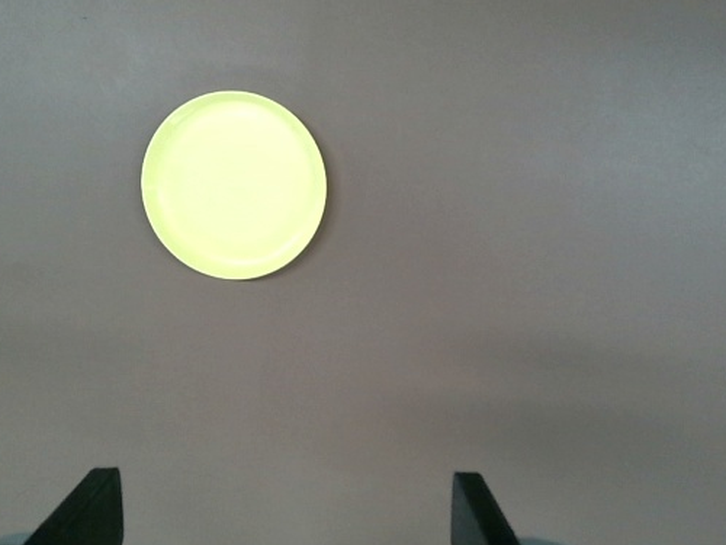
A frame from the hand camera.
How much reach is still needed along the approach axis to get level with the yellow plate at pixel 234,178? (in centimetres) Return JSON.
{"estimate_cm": 42.3}

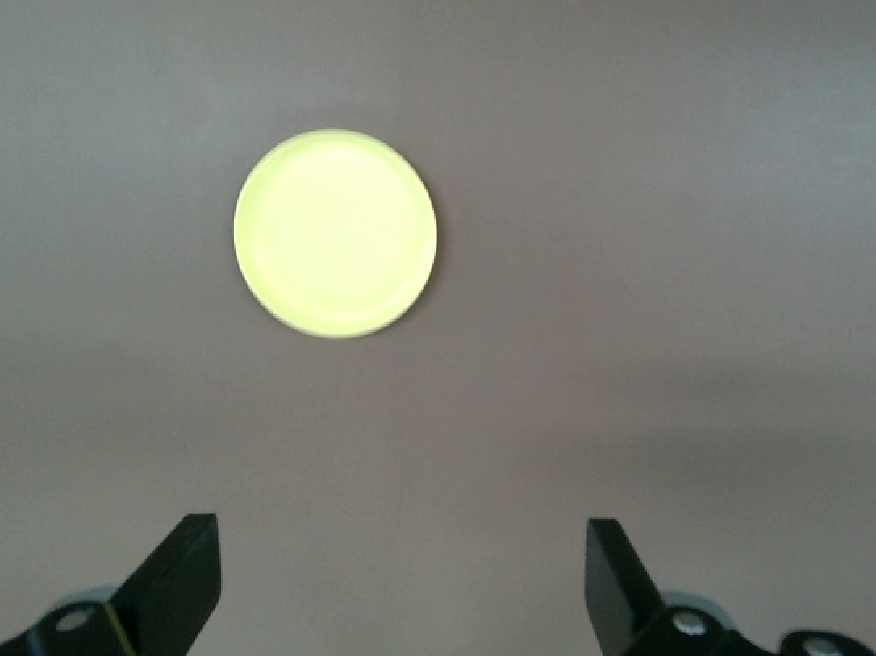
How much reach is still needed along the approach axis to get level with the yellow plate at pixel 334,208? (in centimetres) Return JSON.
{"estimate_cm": 42.8}

